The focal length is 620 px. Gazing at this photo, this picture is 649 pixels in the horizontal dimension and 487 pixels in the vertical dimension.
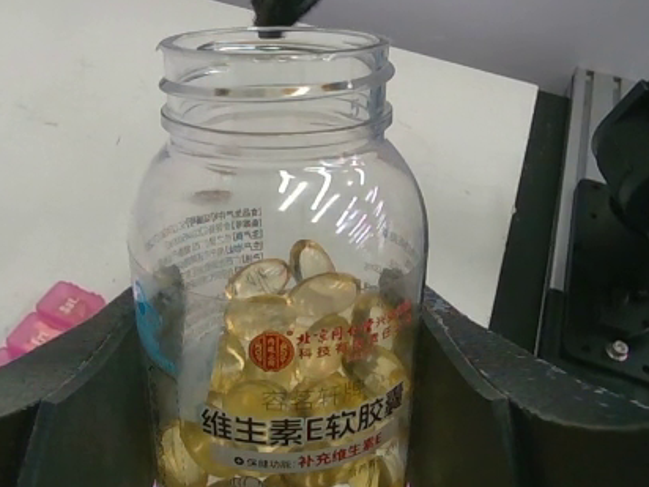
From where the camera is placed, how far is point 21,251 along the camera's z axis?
445 millimetres

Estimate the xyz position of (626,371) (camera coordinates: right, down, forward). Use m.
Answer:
(0.201, 0.085, 0.427)

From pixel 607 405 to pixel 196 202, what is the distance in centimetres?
5.8

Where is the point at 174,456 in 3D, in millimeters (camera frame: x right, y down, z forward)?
(-25, 35, 102)

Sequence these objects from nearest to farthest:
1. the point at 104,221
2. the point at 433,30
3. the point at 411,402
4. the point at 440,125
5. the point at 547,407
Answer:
the point at 547,407 < the point at 411,402 < the point at 104,221 < the point at 440,125 < the point at 433,30

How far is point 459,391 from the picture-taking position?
0.090 meters

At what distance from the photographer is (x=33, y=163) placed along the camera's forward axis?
50.9 cm

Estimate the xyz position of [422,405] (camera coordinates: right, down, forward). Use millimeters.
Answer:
(18, 29, 114)

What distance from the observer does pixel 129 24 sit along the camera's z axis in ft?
2.223

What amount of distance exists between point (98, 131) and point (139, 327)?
1.589 ft

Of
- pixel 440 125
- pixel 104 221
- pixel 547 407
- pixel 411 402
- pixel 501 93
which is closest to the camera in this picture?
pixel 547 407

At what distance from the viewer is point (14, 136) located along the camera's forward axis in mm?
530

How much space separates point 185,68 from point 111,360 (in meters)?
0.045

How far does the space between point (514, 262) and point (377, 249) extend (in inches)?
17.15

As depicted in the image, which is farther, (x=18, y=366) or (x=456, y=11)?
(x=456, y=11)

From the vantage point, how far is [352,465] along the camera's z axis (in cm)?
9.7

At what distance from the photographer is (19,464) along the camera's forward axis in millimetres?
63

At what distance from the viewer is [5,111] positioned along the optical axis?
0.550 m

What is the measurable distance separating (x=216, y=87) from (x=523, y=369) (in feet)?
0.190

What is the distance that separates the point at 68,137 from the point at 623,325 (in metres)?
0.472

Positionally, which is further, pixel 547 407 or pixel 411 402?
pixel 411 402

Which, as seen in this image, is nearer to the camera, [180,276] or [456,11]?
[180,276]

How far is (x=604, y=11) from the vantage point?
2.160 feet
